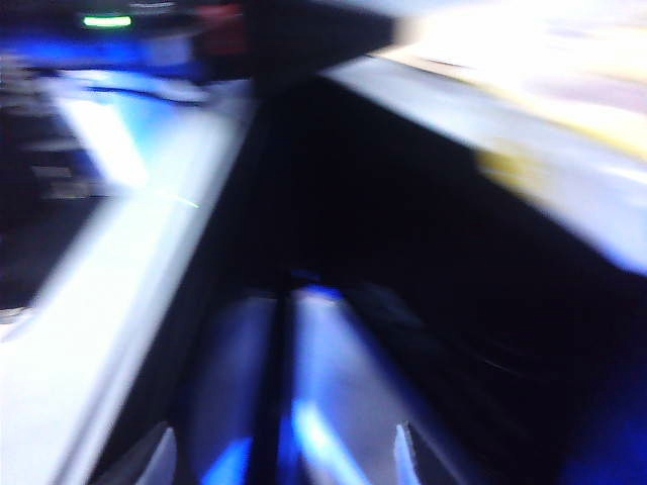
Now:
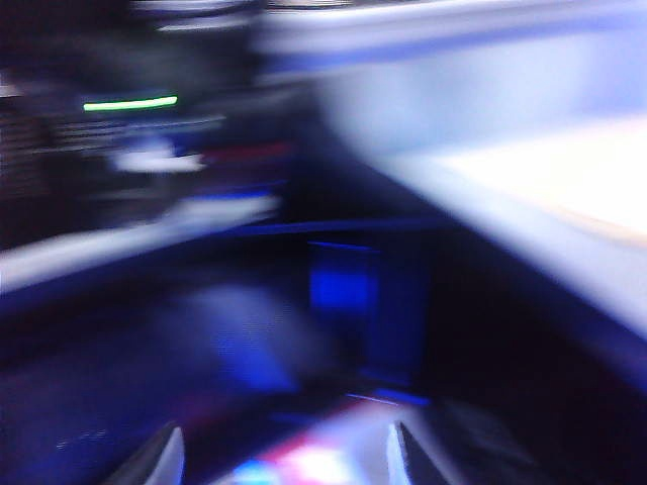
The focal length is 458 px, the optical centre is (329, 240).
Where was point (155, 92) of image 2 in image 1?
moved
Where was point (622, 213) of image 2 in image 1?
[460, 62]
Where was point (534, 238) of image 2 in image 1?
[371, 85]
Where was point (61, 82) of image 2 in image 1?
moved
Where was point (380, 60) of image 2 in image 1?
out of view
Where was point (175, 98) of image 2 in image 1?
moved
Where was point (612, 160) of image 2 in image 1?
[475, 28]
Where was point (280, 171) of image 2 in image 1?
moved
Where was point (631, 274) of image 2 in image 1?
[443, 102]
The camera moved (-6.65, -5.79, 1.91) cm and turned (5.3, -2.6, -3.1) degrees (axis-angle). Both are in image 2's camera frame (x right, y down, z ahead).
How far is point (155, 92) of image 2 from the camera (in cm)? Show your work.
Match in image 1: it moved, so can't triangulate
Depth by eye ≈ 18.6 cm
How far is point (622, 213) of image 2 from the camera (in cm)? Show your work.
Match in image 1: (460, 62)
Lens distortion: small
Without the rotation = (460, 62) rotated by (-5.3, 2.6, 3.1) degrees = (487, 115)
Parallax in x = 487 - 622 = -135 px
Pixels from centre = 487 - 329 = 158 px
Depth = (focal length * move right - pixels from centre * move ahead) / parallax = (458 * (-6.65) - 158 * 1.91) / (-135) = (-3045.7 - 301.78) / (-135) = -3347.48 / (-135) = 24.8 cm
